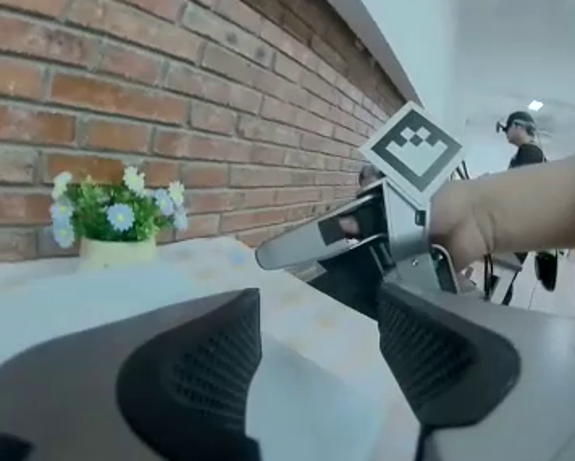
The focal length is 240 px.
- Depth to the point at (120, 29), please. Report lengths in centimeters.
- 26.2 centimeters.
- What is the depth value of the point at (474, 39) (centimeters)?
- 164.9 centimeters.
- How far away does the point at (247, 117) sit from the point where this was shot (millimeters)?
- 527 millimeters.
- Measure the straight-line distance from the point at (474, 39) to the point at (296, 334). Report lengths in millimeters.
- 3189 millimeters.
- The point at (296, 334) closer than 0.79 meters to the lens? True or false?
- True.
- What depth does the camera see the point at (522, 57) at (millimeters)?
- 1460 millimeters.
